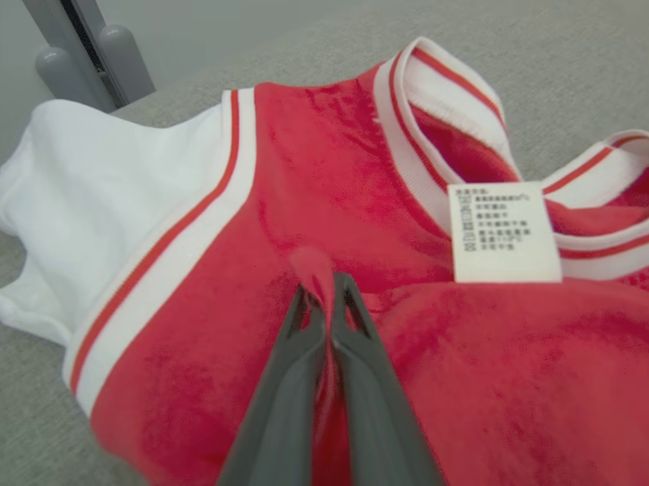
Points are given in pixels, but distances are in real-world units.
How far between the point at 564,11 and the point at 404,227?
0.245 m

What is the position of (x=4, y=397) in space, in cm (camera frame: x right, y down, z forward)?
(-9.6, 4.6, 11.0)

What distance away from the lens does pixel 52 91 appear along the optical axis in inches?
16.50

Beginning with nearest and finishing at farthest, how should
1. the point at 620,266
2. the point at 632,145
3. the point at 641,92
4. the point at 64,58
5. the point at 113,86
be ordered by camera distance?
the point at 620,266, the point at 632,145, the point at 641,92, the point at 64,58, the point at 113,86

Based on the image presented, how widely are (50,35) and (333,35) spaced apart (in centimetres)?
34.9

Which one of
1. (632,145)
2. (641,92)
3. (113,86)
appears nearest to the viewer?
(632,145)

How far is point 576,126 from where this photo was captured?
17.9cm

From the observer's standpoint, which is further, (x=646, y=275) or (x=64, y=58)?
(x=64, y=58)

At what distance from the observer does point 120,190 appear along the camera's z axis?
0.413 ft

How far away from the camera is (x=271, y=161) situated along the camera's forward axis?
0.136m

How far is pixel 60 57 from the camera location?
0.395m

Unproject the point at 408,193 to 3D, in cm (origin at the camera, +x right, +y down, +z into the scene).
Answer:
(2.9, -1.7, 12.9)

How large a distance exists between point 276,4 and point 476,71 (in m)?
0.442

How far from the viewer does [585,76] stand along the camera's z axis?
0.202 m

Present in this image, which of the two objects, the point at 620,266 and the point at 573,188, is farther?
the point at 573,188

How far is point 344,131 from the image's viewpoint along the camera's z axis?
14.8cm

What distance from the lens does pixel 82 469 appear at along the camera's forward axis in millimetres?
101

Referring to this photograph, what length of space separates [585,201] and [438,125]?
0.075 m

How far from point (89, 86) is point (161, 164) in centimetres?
40.4

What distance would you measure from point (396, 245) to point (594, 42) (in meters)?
0.223

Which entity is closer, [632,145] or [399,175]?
[399,175]

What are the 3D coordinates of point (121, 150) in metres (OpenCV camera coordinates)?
(-0.076, -0.035, 0.138)

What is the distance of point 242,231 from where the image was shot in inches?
4.65
